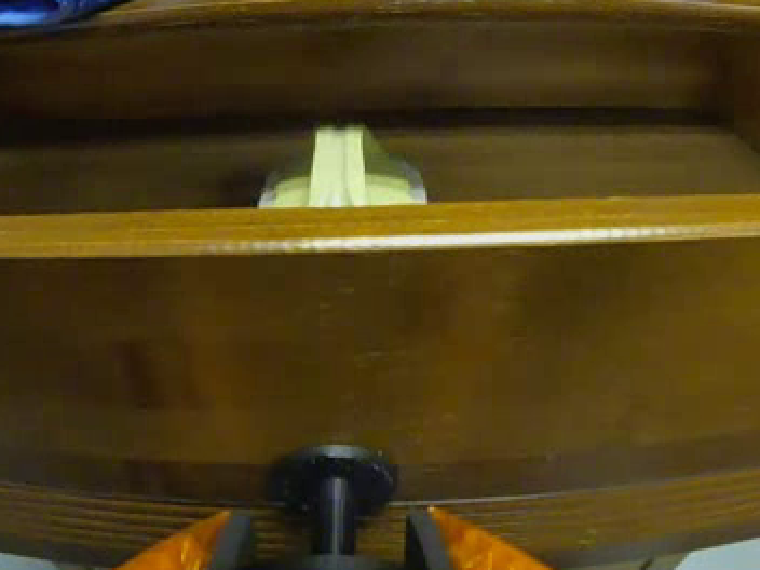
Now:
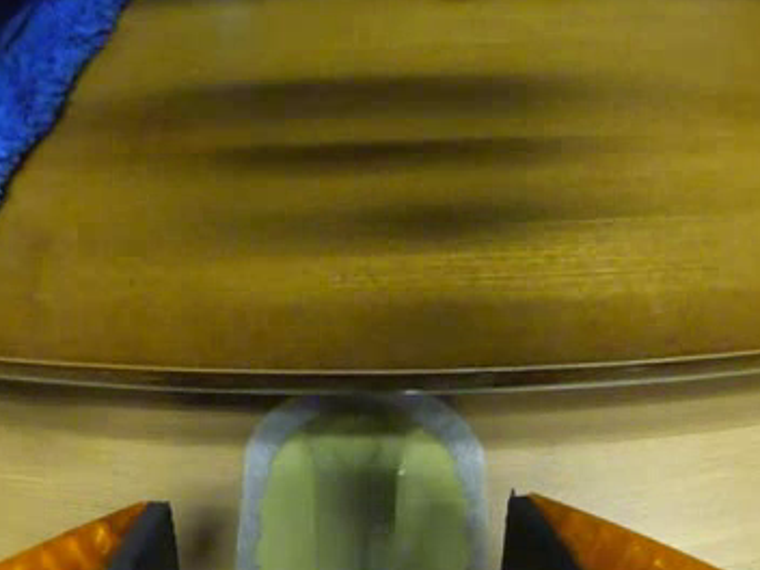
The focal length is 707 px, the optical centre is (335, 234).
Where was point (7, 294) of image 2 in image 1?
[165, 3]
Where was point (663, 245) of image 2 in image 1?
out of view
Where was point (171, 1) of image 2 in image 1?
out of view
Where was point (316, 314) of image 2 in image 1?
out of view
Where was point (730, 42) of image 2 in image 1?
out of view
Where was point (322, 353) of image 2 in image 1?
out of view
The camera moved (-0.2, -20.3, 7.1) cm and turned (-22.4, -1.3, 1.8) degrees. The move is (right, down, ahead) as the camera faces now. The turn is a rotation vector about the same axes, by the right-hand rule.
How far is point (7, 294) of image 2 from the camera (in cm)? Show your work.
In image 1: (165, 3)
Lens distortion: too large to triangulate
Depth: about 12.6 cm
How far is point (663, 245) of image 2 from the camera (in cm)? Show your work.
In image 1: out of view, so can't triangulate
Depth: about 11.9 cm
